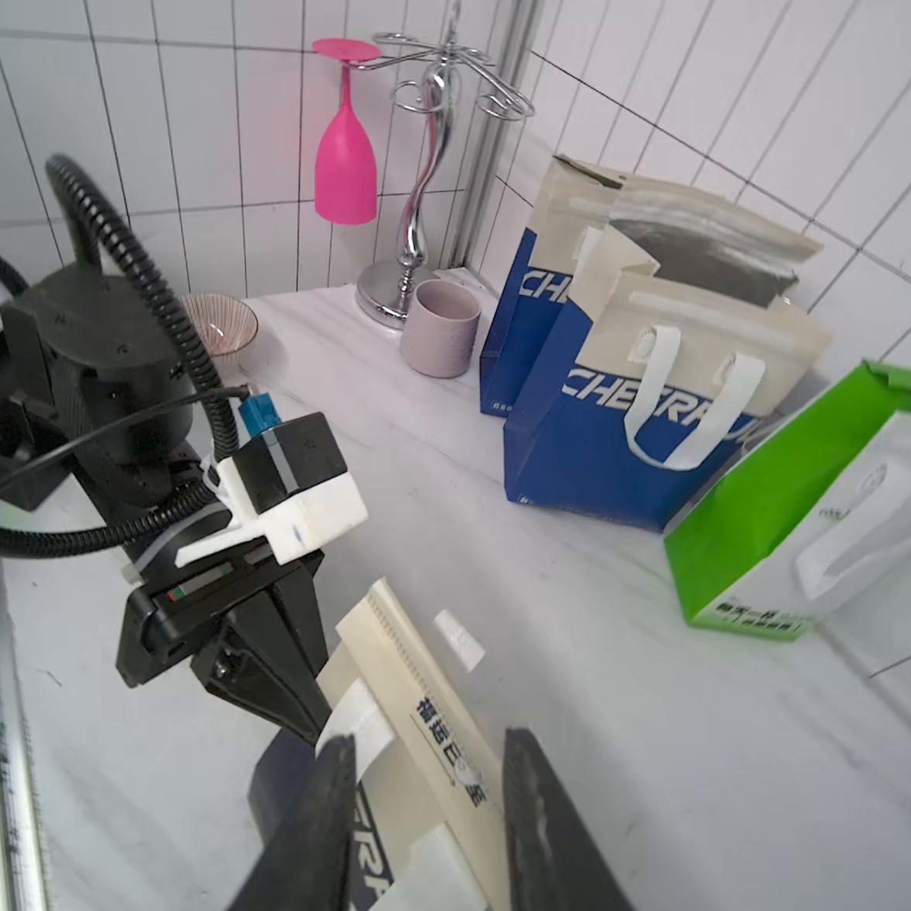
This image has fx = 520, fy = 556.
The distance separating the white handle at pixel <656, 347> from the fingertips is 42.9 centimeters.
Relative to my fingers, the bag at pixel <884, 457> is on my right.
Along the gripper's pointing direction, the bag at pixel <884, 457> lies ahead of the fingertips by 27.5 centimeters.
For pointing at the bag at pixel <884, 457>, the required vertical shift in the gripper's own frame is down.
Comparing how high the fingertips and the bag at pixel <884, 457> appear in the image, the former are lower.
